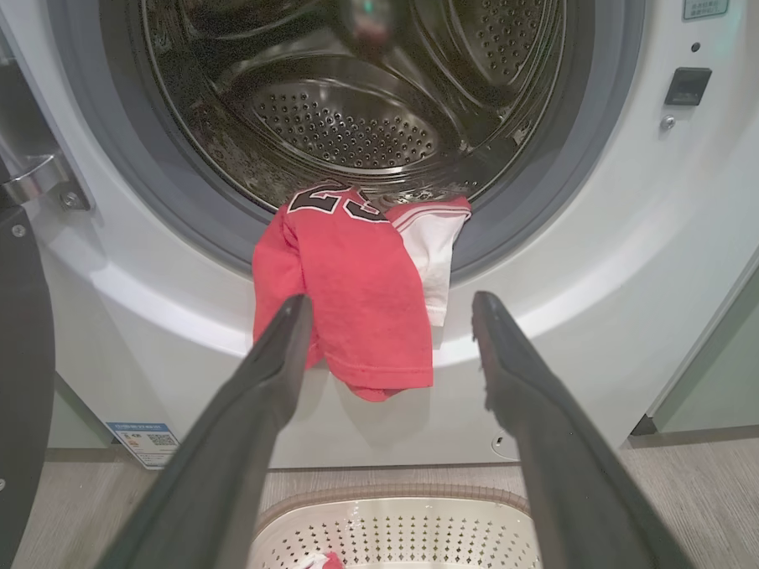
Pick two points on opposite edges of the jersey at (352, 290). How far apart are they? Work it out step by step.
True size ≈ 13.1 cm
Opposite edges: (255, 293), (421, 289)
Size in the image = √((421 − 255)² + (293 − 289)²) = 166 px
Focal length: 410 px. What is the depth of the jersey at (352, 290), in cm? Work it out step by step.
Depth = focal length × true size / size in the image = 410 × 13.1 / 166 = 32.4 cm
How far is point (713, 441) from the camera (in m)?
0.56
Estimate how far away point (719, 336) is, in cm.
38.0
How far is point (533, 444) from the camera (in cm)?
7.0
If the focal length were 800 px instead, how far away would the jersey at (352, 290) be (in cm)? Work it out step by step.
Depth = focal length × true size / size in the image = 800 × 13.1 / 166 = 63.1 cm
